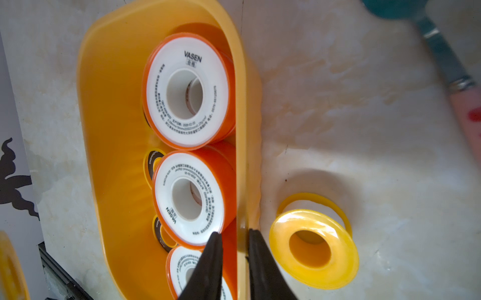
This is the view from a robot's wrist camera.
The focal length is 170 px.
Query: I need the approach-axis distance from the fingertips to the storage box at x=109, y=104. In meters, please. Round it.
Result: 0.11m
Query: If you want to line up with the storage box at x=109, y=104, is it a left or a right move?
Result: left
